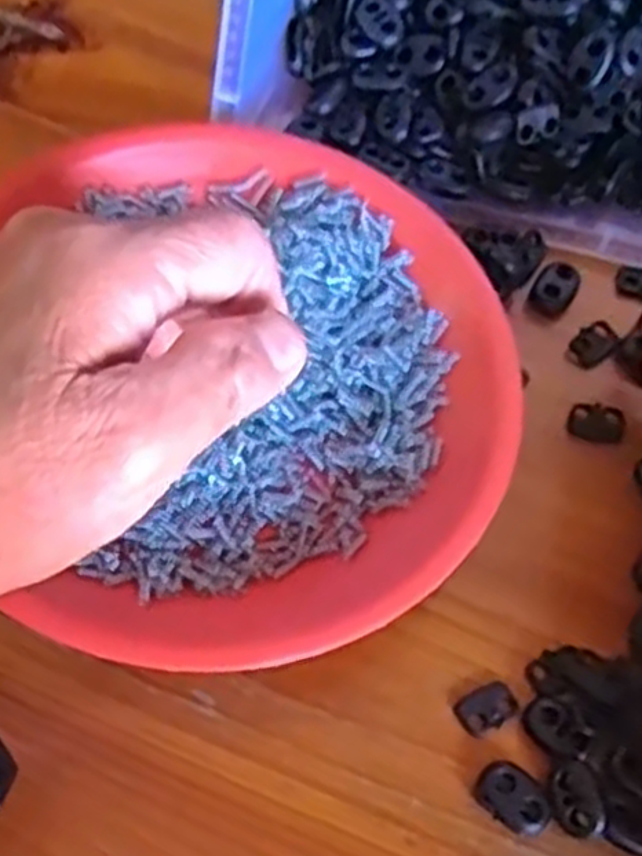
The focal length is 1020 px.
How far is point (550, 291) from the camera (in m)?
0.362
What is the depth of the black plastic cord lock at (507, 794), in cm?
29.1
